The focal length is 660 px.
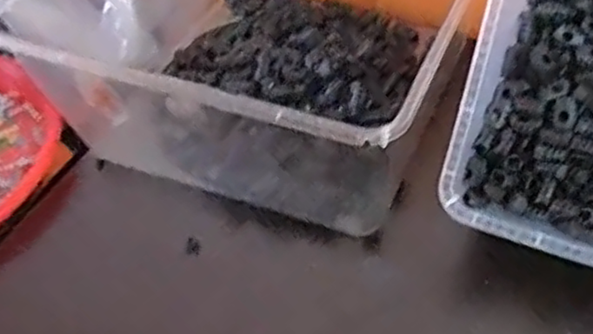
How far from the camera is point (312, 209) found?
1.655 feet

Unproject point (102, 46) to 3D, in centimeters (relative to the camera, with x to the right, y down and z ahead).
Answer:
(-16.2, -10.1, 59.9)

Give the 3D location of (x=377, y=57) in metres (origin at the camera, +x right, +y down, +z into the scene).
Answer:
(0.074, -0.096, 0.587)

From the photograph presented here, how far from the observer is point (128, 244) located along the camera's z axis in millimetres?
530

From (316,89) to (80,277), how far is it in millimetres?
232

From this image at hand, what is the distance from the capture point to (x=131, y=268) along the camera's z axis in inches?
20.47

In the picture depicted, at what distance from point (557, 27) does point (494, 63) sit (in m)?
0.055

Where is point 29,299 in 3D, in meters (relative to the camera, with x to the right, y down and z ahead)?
(-0.193, 0.098, 0.507)

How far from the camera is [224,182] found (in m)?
0.536

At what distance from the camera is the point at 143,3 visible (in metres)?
0.633

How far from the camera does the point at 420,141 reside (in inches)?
20.02

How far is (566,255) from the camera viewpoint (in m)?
0.410

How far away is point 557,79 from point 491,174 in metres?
0.081

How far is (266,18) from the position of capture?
0.655 meters

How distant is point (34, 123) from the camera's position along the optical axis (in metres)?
0.621

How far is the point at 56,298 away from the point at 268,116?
0.759 ft

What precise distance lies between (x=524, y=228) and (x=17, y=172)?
40.7cm
